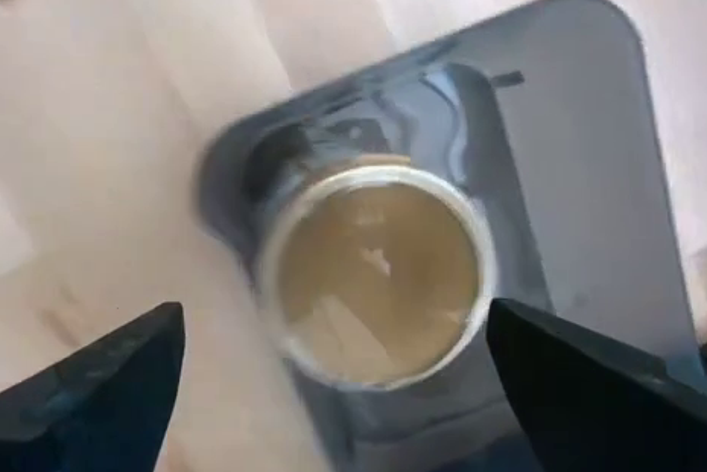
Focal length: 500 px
[request] Which sideways direction, as seen in the image, moves the gripper toward the dark tray at (593, 168)?
a. left
b. right
[reply] b. right
[request] Pick the dark tray at (593, 168) as your reference: is the tan round jar at (373, 290) to the left or to the right in the frame?
a. right
b. left
[reply] b. left
[request] The tan round jar at (373, 290) is the target. Does the dark tray at (593, 168) need to go farther from the camera or closer to it to reach it? Pick one.
a. farther
b. closer
[reply] b. closer
[request] Image-space vertical direction of the dark tray at (593, 168) relative to the tan round jar at (373, 290): up or down?
a. down
b. up
[reply] b. up
